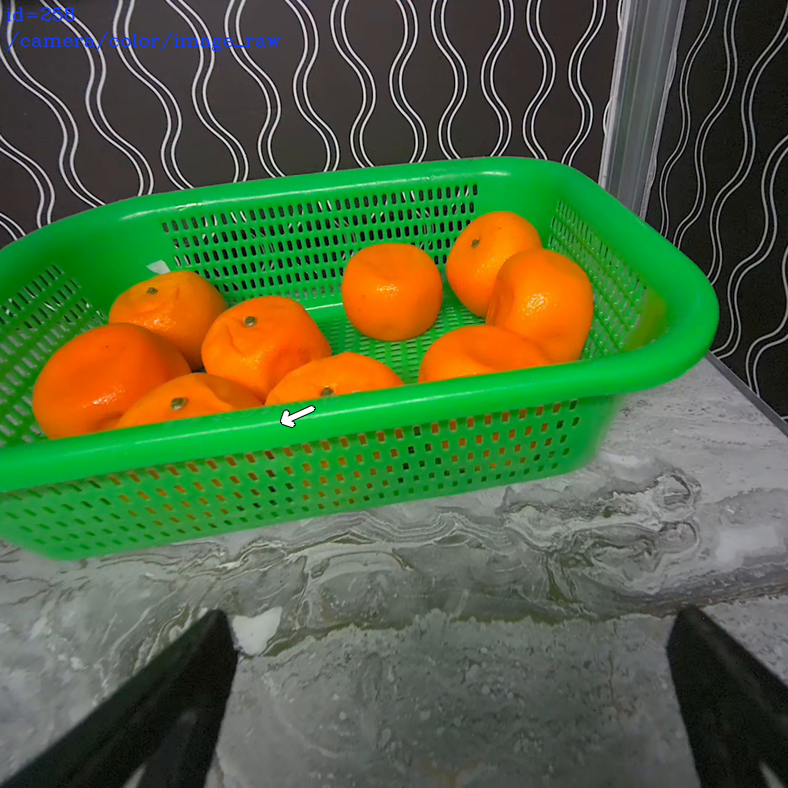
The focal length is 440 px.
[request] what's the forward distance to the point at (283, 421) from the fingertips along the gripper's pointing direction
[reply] about 6.6 centimeters
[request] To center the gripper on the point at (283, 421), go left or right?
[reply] left
